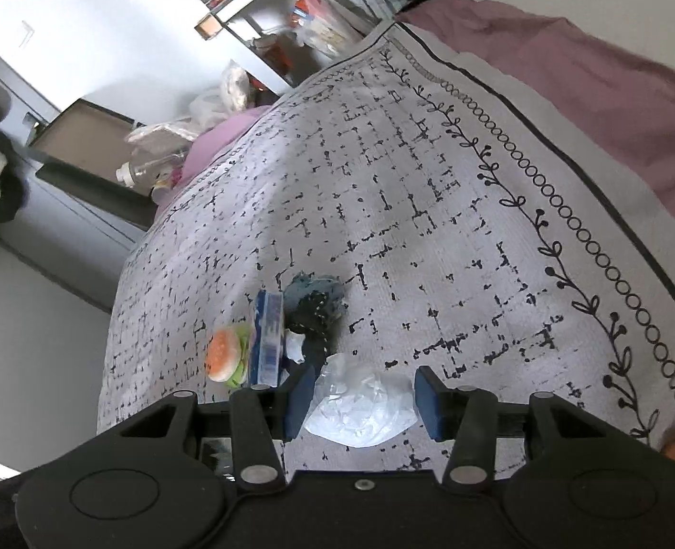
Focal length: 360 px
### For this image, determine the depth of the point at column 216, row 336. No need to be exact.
12 in

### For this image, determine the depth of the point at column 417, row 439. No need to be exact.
7 in

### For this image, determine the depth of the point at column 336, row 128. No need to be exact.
16 in

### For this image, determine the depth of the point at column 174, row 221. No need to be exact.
24 in

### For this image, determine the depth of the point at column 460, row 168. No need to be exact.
10 in

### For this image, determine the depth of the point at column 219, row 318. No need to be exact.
14 in

